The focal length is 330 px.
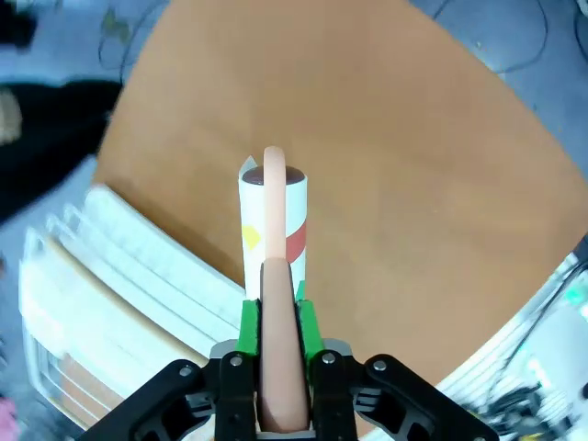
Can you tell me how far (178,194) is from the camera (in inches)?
15.77

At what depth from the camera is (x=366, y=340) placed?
1.379 feet

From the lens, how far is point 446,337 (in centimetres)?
39.3

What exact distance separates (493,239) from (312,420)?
0.337m

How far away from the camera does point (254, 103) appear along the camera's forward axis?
338 millimetres

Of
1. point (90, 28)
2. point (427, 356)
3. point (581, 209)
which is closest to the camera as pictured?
point (581, 209)

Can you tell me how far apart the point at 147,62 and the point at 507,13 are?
108.6cm

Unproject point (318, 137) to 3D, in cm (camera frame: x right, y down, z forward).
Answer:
(2.4, -9.3, 33.8)

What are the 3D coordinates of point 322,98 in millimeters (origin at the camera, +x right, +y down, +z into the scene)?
(29, -130, 322)

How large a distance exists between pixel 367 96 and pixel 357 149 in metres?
0.055

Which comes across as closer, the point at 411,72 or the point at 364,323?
the point at 411,72

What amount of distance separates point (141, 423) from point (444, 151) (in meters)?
0.335

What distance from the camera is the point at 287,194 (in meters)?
0.167

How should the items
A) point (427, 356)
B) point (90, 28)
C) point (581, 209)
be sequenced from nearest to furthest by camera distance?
point (581, 209)
point (427, 356)
point (90, 28)

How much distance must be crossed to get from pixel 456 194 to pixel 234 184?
0.245 metres

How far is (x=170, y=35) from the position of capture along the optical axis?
32.3 cm

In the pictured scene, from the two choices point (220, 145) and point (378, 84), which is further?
point (220, 145)

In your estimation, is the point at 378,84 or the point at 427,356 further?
the point at 427,356

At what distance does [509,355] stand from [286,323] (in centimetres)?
52.5

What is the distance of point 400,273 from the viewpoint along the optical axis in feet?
1.227

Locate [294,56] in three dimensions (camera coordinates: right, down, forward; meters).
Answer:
(0.000, -0.173, 0.310)

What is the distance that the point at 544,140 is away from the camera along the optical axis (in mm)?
278

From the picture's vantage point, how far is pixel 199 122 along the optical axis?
0.360 m
